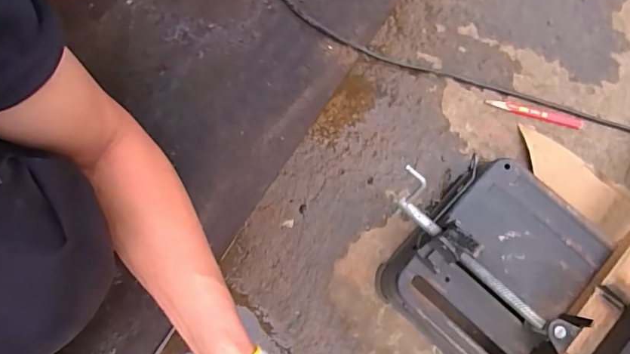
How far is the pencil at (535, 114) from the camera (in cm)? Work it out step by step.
Edge pixels: (486, 100), (584, 126)
Physical size across the line of sight ≈ 15.9 cm
Apparent size = √((584 - 486)² + (126 - 100)²) = 101 px
Focal length ≈ 460 px
Distance = focal length · physical size / apparent size = 460 · 15.9 / 101 = 72.4 cm
